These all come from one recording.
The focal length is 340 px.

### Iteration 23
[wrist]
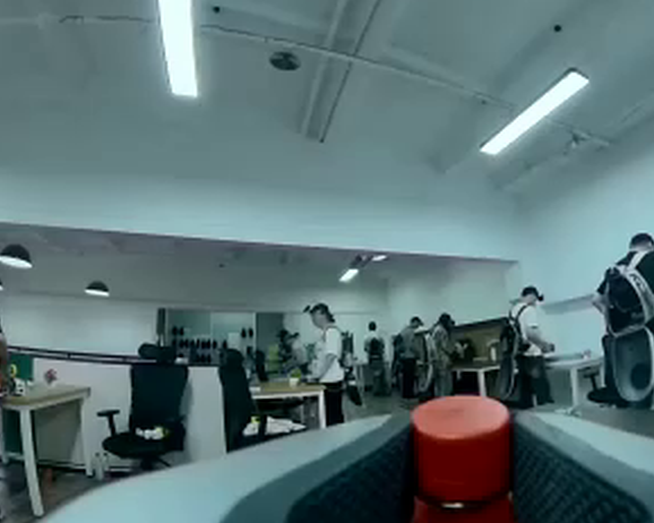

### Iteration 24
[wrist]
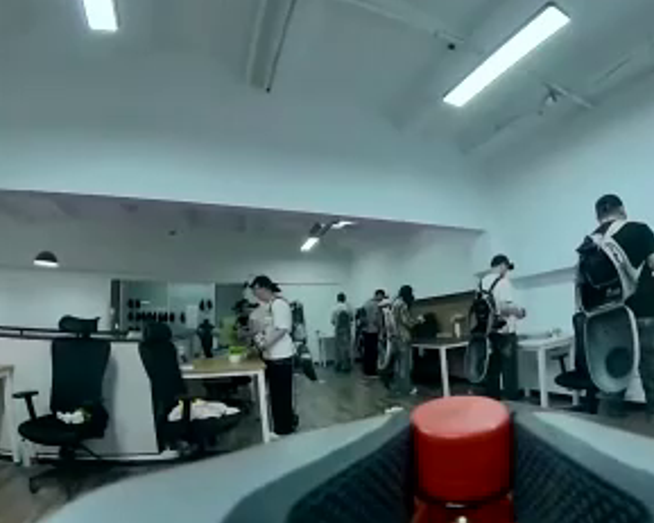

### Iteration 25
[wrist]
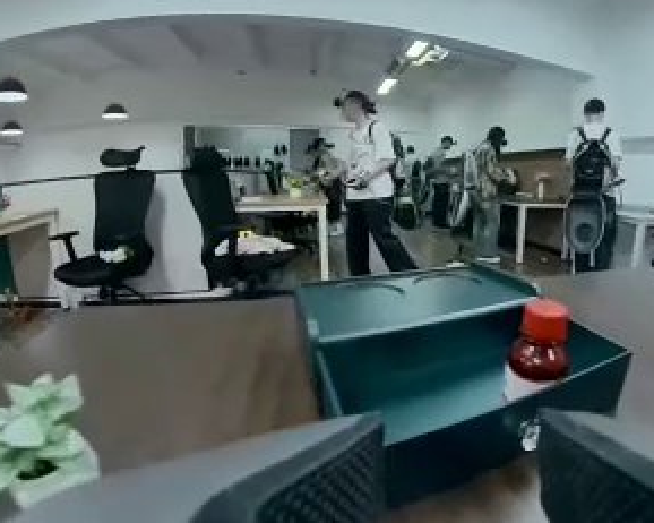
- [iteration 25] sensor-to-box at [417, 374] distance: 0.32 m
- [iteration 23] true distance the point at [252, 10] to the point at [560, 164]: 3.65 m
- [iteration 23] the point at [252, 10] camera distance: 2.47 m
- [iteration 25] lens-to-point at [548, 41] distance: 2.35 m
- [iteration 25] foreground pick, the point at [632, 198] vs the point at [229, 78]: the point at [632, 198]
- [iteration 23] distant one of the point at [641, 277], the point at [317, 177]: the point at [317, 177]
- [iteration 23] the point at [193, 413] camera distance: 2.98 m
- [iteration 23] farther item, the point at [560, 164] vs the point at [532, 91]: the point at [560, 164]
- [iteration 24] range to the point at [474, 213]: 3.89 m
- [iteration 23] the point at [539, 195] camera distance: 3.83 m
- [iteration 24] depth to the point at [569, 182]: 2.82 m
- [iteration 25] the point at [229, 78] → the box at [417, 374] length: 6.01 m
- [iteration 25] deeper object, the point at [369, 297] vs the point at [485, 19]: the point at [485, 19]
